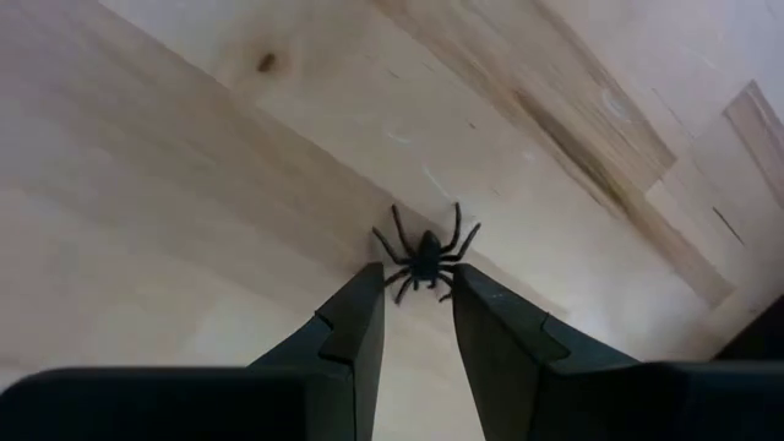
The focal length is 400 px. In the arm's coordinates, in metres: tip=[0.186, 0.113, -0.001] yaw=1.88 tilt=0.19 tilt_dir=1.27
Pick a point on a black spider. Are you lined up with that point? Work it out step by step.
Black spider: pixel (426, 260)
Where the gripper would land: (424, 276)
Error right in the picture ≈ 0.001 m
Error up in the picture ≈ 0.005 m
Picture right, in the arm's axes = (cos(yaw), sin(yaw)) = (cos(1.88), sin(1.88)) = (-0.304, 0.953)
Picture up, in the arm's axes = (-sin(yaw), cos(yaw)) = (-0.953, -0.304)
Move = error right * picture right + error up * picture up = 0.001 * (-0.304, 0.953) + 0.005 * (-0.953, -0.304) = (-0.005, -0.001) m
Goal = tip + move = (0.186, 0.113) + (-0.005, -0.001) = (0.181, 0.112) m
Length of the move = sqrt((-0.005)^2 + (-0.001)^2) = 0.005 m
Lined up (within 0.02 m)? 0.005 < 0.02, so yes
